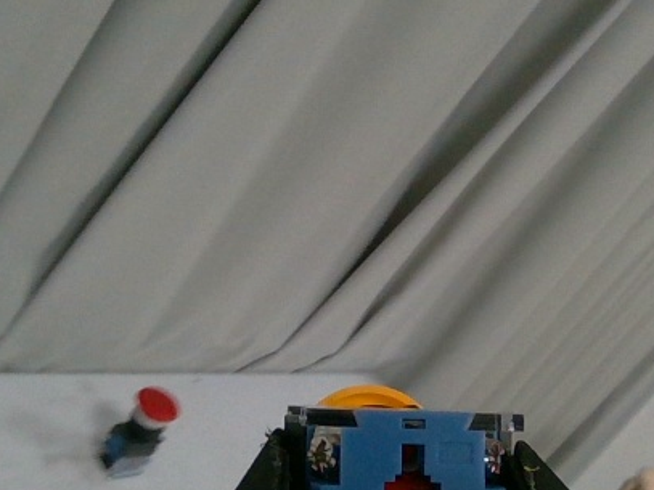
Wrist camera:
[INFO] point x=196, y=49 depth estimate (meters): 0.422
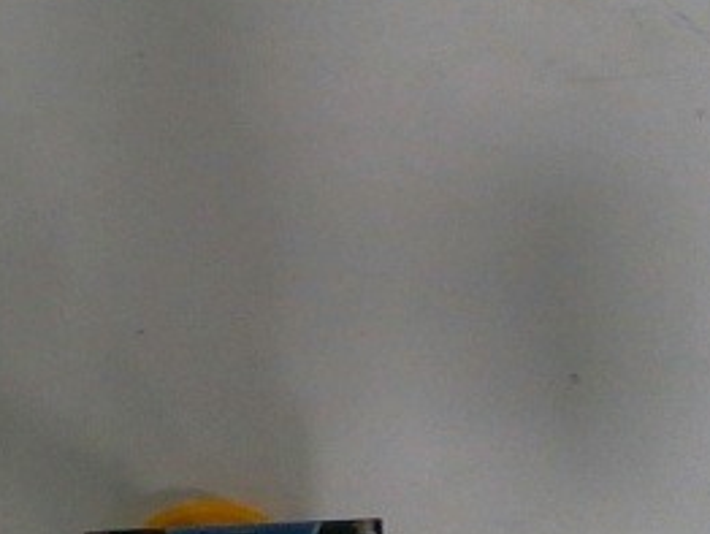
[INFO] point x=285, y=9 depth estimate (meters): 0.214
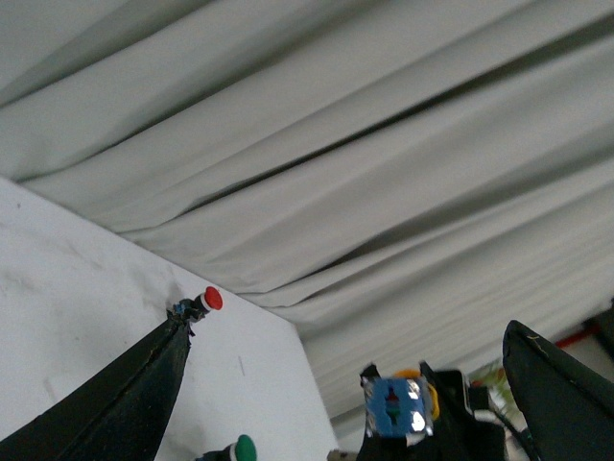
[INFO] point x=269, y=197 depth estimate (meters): 0.539
